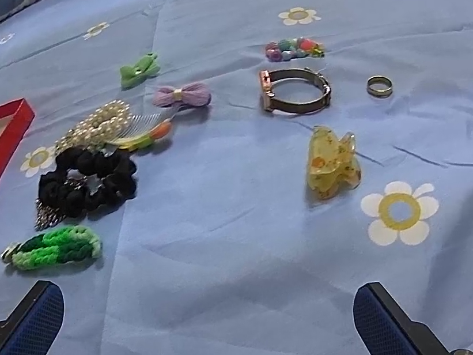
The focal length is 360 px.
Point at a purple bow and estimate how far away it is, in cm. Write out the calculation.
Pixel: (194, 94)
Edges: (154, 94), (211, 94)
Apparent span = 211 - 154 = 57 px
True span ≈ 5.0 cm
Depth = focal length · true span / apparent span = 360 · 5.0 / 57 = 31.6 cm
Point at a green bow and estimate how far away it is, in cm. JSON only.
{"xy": [133, 74], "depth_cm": 36.8}
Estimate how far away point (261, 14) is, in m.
0.408
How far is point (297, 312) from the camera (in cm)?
16.7
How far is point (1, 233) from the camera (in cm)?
27.5
